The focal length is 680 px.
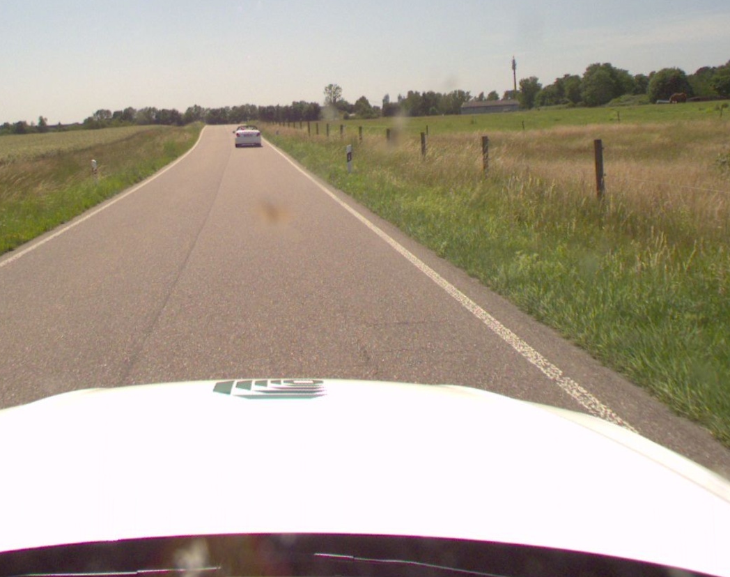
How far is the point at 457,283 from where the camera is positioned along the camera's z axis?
22.8 ft

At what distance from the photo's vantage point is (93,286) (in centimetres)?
682

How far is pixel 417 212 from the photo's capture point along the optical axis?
10.7 meters

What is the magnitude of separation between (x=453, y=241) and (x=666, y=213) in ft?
12.3

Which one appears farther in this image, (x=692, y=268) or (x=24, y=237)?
(x=24, y=237)

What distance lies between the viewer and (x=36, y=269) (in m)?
8.09

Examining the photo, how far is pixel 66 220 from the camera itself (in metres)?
12.6

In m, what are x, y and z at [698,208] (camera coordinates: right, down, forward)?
(4.53, -1.16, 10.20)

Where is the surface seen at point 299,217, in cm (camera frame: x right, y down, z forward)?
(-115, -117, 1164)

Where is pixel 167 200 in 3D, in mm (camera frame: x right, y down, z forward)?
(-4528, -1889, 15006)

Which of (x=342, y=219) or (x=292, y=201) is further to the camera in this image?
(x=292, y=201)

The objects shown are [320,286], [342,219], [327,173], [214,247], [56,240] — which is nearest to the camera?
[320,286]

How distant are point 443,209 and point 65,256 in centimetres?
572

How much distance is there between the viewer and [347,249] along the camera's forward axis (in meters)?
8.69

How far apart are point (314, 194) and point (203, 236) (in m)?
6.20

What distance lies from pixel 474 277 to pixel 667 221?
4.59m

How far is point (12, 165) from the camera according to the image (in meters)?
26.2

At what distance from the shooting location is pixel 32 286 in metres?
7.00

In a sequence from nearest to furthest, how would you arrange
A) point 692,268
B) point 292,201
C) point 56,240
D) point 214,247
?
point 692,268 < point 214,247 < point 56,240 < point 292,201

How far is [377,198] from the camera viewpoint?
41.8 feet

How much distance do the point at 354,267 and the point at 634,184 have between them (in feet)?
25.7

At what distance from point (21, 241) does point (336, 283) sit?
6109mm
